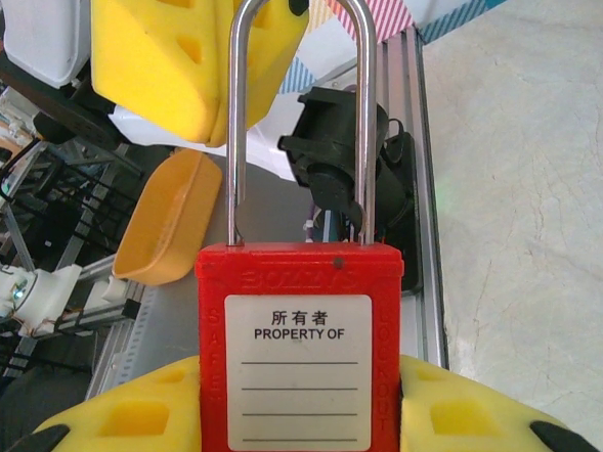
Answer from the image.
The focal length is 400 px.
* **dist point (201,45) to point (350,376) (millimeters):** 74
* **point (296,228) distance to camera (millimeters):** 512
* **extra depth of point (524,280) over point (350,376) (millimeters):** 234
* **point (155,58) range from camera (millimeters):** 84
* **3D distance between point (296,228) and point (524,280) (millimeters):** 273
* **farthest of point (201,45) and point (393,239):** point (393,239)
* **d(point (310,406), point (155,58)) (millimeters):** 77
